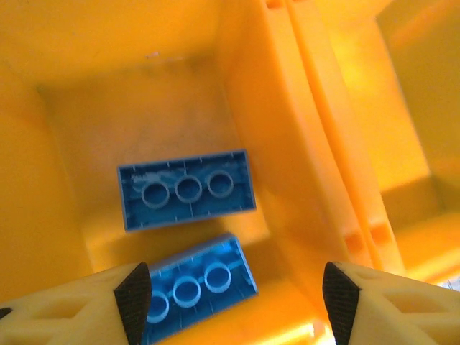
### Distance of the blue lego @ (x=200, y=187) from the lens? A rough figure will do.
13 cm

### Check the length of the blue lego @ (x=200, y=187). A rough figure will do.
6 cm

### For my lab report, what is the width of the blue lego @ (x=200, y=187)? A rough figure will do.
3 cm

